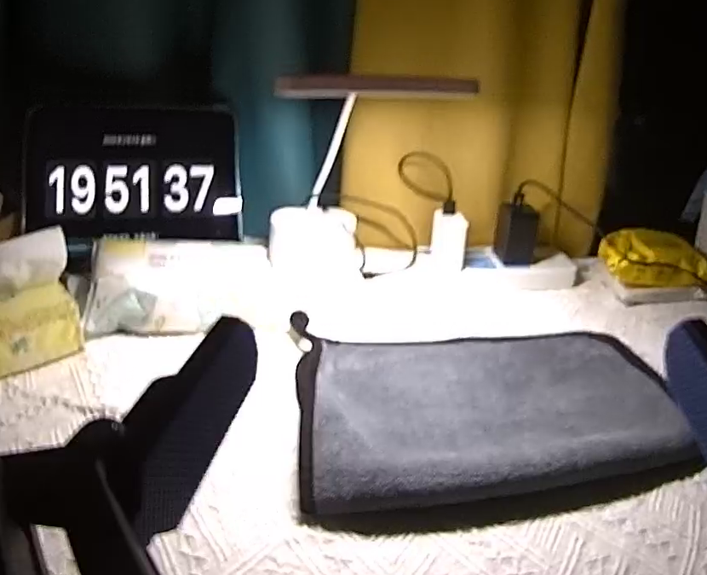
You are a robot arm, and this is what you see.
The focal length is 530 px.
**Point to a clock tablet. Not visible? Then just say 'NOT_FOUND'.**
(133, 184)

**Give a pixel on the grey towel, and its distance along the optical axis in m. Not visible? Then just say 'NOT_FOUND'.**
(486, 419), 0.389 m

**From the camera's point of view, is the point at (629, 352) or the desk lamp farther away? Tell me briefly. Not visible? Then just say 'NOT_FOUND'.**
It would be the desk lamp.

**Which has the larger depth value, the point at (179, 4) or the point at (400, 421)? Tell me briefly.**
Probably the point at (179, 4).

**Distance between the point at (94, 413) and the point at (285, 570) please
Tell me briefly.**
Estimated: 0.188 m.

